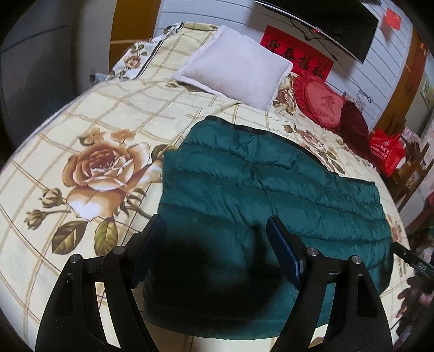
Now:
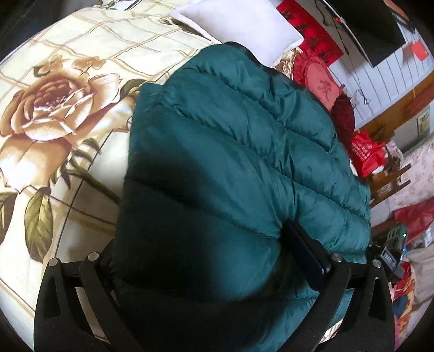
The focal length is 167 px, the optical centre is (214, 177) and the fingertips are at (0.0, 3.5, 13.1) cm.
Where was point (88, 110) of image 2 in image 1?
[132, 170]
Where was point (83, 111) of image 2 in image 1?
[129, 171]
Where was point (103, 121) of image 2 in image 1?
[144, 177]
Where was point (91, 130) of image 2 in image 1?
[137, 183]
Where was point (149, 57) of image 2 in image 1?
[165, 126]
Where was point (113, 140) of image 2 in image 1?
[153, 188]
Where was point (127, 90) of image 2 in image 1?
[155, 154]
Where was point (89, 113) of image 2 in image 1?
[133, 172]
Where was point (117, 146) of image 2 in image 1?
[156, 191]
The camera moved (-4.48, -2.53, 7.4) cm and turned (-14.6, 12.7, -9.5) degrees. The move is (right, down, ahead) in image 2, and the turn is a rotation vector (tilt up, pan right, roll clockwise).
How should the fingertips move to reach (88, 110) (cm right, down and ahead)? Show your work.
Same point in image 1: (132, 170)
Lens distortion: too large to triangulate
Estimated depth ≈ 12.4 cm
Right of the camera ≈ -12.8 cm
Down from the camera ≈ -6.7 cm
Offset = (right, down, depth) - fingertips = (-12.8, -6.7, 12.4) - (0.0, 3.5, 13.1) = (-12.8, -10.2, -0.7) cm
If I closed now, would that point be between the fingertips? no
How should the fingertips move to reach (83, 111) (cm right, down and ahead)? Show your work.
Same point in image 1: (129, 171)
Lens distortion: too large to triangulate
Estimated depth ≈ 12.1 cm
Right of the camera ≈ -13.3 cm
Down from the camera ≈ -6.7 cm
Offset = (right, down, depth) - fingertips = (-13.3, -6.7, 12.1) - (0.0, 3.5, 13.1) = (-13.3, -10.2, -1.0) cm
If I closed now, would that point be between the fingertips? no
